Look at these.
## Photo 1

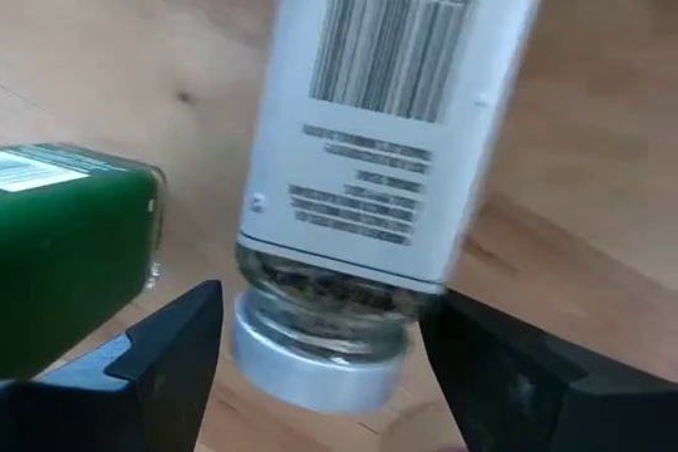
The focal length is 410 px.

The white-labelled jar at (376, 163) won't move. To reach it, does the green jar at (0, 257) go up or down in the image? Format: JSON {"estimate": "up"}
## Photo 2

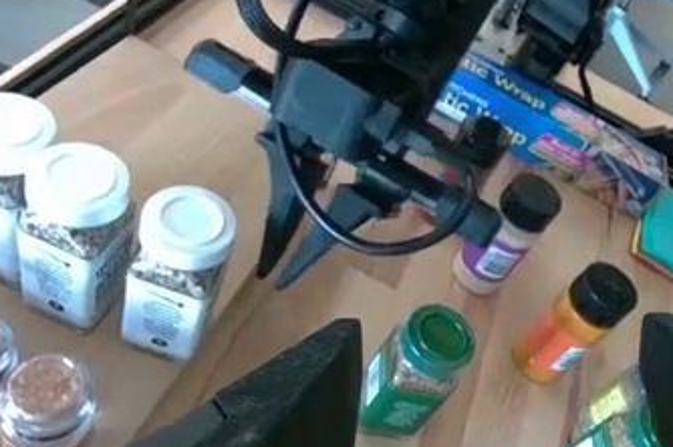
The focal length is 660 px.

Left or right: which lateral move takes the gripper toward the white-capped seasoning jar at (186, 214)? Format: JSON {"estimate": "left"}
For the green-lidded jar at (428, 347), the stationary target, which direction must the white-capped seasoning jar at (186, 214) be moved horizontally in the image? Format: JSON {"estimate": "right"}
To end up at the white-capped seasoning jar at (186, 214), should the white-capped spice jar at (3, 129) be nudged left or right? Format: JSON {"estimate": "right"}
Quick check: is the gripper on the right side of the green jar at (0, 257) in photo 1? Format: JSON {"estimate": true}
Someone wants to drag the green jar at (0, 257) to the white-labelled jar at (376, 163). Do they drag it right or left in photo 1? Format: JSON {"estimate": "right"}
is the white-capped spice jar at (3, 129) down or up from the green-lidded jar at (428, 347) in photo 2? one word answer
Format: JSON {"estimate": "up"}
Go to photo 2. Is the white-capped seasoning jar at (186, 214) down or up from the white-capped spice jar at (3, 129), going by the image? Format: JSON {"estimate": "down"}
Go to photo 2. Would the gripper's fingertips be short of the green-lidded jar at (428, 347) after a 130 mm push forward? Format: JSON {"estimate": true}
